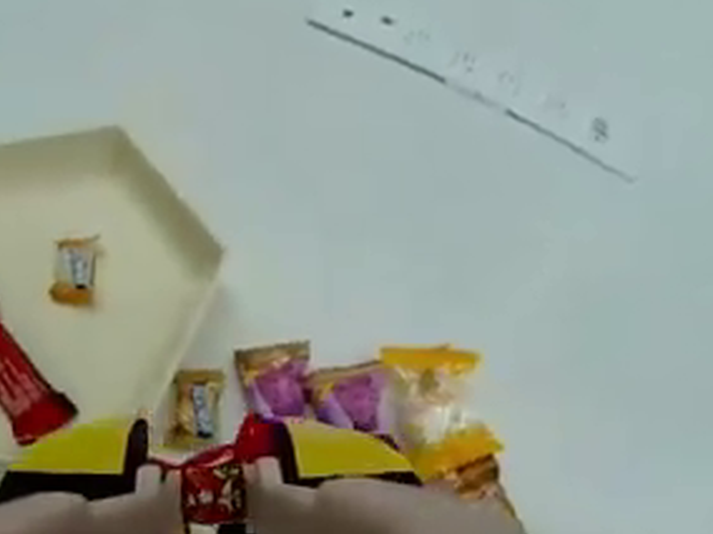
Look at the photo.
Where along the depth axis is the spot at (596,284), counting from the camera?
The depth is 32.8 cm.
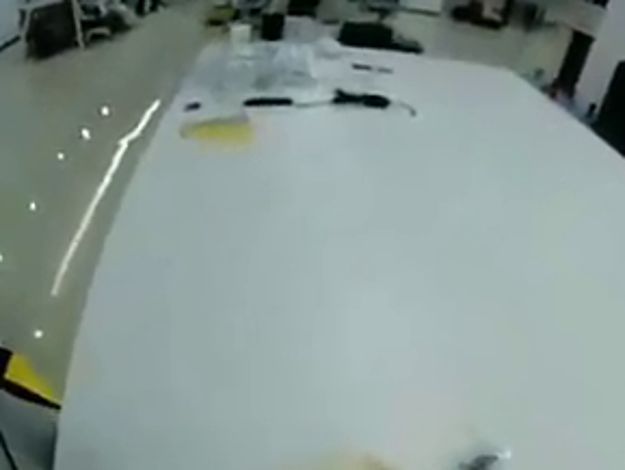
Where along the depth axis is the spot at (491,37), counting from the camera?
The depth is 562.2 cm.
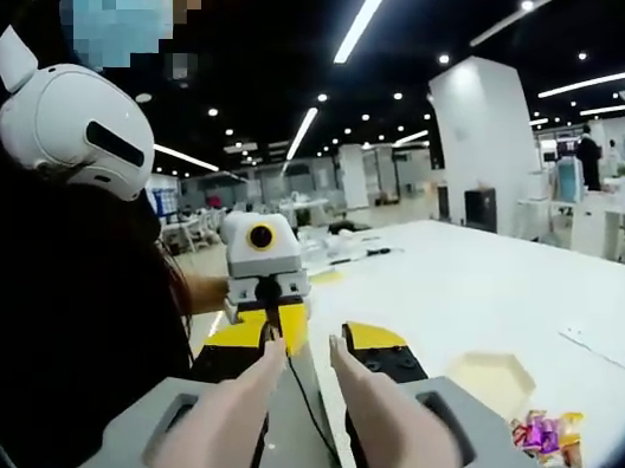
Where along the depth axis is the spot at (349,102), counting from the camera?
The depth is 400.7 cm.
